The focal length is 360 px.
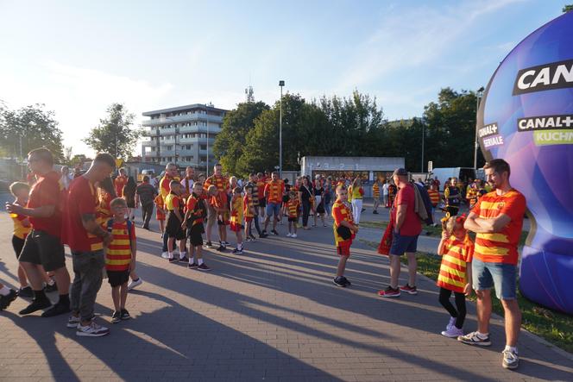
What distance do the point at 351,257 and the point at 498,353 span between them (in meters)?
4.63

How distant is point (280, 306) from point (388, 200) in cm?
1320

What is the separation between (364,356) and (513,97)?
4.42m

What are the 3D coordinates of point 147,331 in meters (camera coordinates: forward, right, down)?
(4.34, -1.67, 1.69)

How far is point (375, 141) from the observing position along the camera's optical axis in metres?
42.1

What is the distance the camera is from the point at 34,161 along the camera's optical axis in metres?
4.53

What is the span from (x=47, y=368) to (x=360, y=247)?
7.44 metres

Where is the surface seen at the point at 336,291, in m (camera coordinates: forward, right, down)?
(6.01, 0.84, 1.66)

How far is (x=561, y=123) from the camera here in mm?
4879

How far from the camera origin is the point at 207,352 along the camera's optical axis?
3.83 metres

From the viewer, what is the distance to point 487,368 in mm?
3586

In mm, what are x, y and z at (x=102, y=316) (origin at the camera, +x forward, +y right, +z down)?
(4793, -2437, 1666)

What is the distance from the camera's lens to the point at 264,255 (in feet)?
28.0

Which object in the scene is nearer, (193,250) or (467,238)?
(467,238)

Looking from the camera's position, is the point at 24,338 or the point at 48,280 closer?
the point at 24,338

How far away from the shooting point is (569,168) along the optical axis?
4.87 meters

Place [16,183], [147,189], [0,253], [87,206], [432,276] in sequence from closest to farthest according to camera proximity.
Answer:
1. [87,206]
2. [16,183]
3. [432,276]
4. [0,253]
5. [147,189]

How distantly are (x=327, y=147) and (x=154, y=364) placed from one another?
1518 inches

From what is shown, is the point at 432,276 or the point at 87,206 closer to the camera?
the point at 87,206

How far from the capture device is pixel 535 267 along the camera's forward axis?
5.35 metres

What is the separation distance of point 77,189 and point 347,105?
135ft

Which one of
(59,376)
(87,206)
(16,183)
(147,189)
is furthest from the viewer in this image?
(147,189)

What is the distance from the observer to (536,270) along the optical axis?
17.5ft
